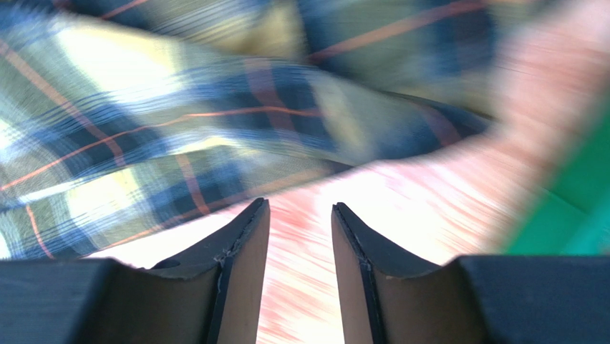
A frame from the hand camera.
please estimate depth for the blurred shirt at [179, 107]
=> Approx. 19.8 cm
Camera distance of point [41, 252]?
=> Approx. 25.2 cm
